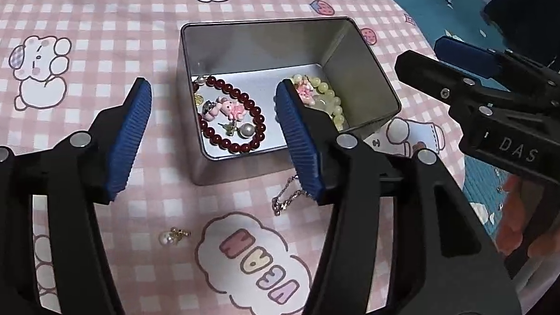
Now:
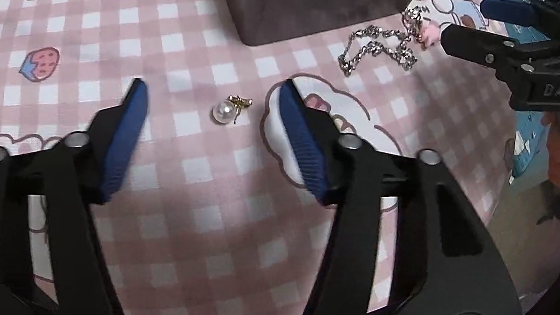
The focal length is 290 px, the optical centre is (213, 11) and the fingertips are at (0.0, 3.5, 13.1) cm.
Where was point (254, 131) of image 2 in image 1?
[191, 252]
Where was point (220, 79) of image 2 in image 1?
[169, 211]
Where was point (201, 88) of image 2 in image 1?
[153, 217]
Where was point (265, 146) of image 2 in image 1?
[197, 265]
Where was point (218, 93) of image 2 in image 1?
[165, 223]
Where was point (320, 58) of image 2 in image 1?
[255, 199]
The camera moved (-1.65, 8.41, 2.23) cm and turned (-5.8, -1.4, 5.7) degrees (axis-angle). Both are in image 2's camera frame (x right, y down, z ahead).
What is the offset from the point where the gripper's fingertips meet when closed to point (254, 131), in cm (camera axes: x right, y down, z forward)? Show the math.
Match in image 1: (191, 252)
Lens distortion: too large to triangulate
Depth by eye ~ 13.1 cm
Right of the camera ~ 2.0 cm
Down from the camera ~ 5.8 cm
Offset = (right, down, depth) - fingertips = (2.0, 5.8, 13.1) - (0.0, 3.5, 13.1) = (2.0, 2.3, 0.0) cm
Would the fingertips close on that exact spot? no
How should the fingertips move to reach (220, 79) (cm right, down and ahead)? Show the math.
Match in image 1: (169, 211)
Lens distortion: too large to triangulate
Depth by eye ~ 14.9 cm
Right of the camera = (x - centre x) * depth / focal length = (220 - 213) * 14.9 / 290 = 0.4 cm
Down from the camera = (y - centre y) * depth / focal length = (79 - 11) * 14.9 / 290 = 3.5 cm
Offset = (right, down, depth) - fingertips = (0.4, 3.5, 14.9) - (0.0, 3.5, 13.1) = (0.4, 0.0, 1.8) cm
Would the fingertips close on that exact spot? no
